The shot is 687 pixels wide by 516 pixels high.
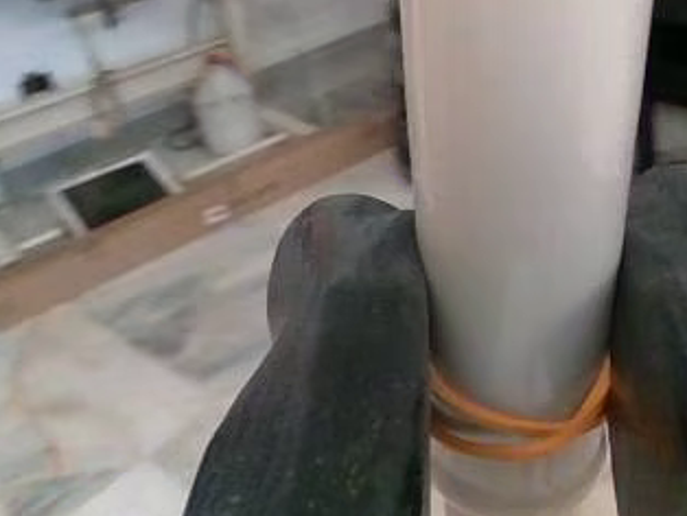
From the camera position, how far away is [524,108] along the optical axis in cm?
7.2

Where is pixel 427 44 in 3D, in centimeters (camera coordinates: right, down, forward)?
(0.7, -1.7, 7.2)

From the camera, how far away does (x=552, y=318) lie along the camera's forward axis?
0.269 ft

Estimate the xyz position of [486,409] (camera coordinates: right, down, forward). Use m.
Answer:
(0.014, 0.015, 0.086)

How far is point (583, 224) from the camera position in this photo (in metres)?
0.078

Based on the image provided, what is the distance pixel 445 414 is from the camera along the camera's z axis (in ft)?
0.286

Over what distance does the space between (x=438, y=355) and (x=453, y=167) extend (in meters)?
0.020

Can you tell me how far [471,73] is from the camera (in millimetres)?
70

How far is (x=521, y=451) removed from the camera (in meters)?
0.089

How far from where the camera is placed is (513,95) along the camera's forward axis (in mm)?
71

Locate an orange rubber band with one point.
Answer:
(517, 427)

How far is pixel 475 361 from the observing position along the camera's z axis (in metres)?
0.085
